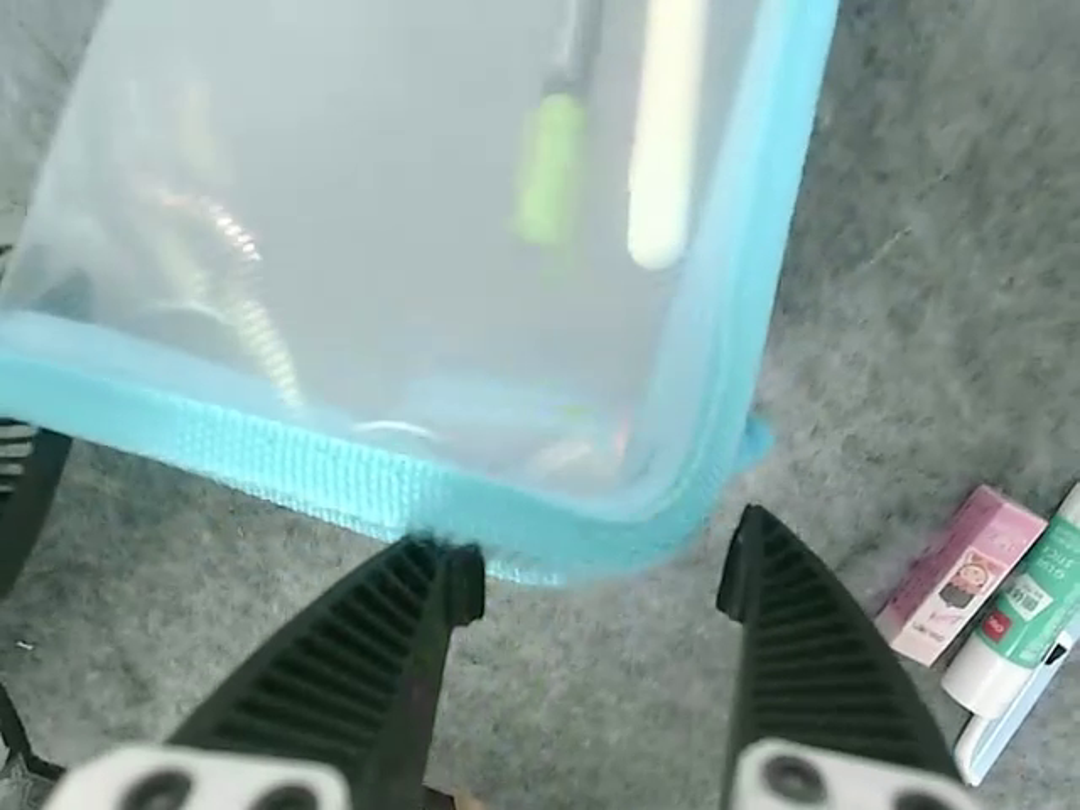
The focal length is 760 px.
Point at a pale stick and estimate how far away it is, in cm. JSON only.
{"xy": [664, 135], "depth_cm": 20.2}
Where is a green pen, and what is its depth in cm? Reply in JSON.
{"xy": [547, 167], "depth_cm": 20.0}
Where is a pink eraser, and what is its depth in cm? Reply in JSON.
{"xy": [959, 572], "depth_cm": 23.8}
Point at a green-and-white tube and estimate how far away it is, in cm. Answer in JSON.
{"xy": [1016, 628], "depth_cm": 24.4}
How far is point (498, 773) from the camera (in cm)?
28.1
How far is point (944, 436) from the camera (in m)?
0.240
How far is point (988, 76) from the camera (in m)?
0.211
